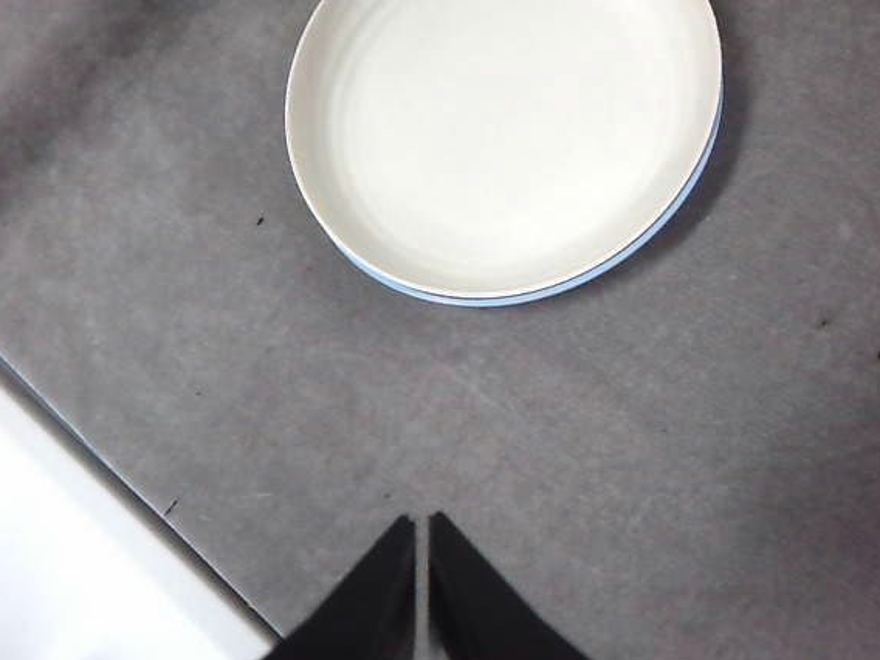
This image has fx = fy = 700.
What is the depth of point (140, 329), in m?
0.389
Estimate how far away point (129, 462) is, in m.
0.370
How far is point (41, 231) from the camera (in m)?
0.426
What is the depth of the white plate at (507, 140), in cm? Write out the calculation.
Real size ≈ 19.7 cm
Edge pixels: (288, 153), (711, 153)
Apparent size = 711 - 288 = 423 px
Distance from the camera = focal length · real size / apparent size = 700 · 19.7 / 423 = 32.6 cm
